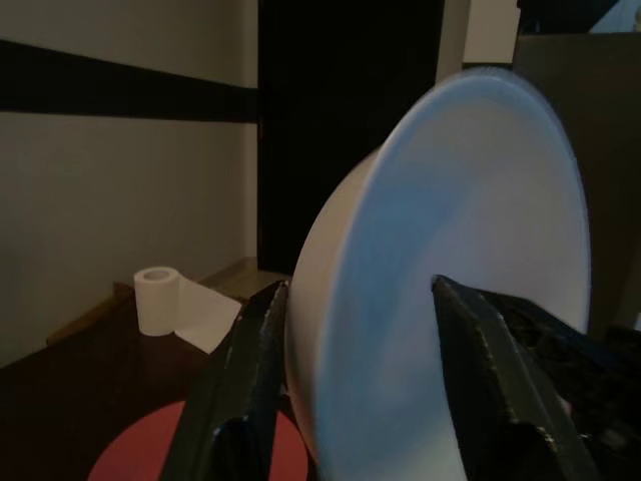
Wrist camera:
Q: Is the surface at 170,298 further away from the camera than the surface at 483,382? Answer in JSON.
A: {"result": true}
Q: The surface at 538,411 closer than the surface at 409,400? Answer in JSON.
A: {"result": true}
Q: How far into the scene is the surface at 414,439, counting from the camera? [cm] Answer in JSON.
A: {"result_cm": 15.1}
Q: Is the surface at 539,341 more than 11 centimeters from where the picture was taken? Answer in JSON.
A: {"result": true}
